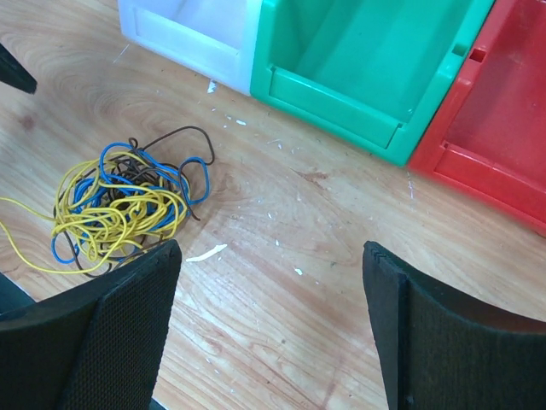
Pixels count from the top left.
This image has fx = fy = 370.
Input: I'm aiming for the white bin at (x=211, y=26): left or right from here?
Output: Left.
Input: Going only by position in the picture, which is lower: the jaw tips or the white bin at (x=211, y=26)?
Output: The jaw tips.
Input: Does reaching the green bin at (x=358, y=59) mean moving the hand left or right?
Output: Right.
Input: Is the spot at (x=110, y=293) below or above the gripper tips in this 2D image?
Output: Below.
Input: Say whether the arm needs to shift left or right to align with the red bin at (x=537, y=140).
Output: Right.
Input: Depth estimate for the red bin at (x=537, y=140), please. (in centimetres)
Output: 25.6 cm.
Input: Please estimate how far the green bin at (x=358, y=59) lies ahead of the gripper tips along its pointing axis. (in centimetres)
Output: 19.0 cm.
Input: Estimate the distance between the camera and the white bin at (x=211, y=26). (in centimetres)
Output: 31.2 cm.
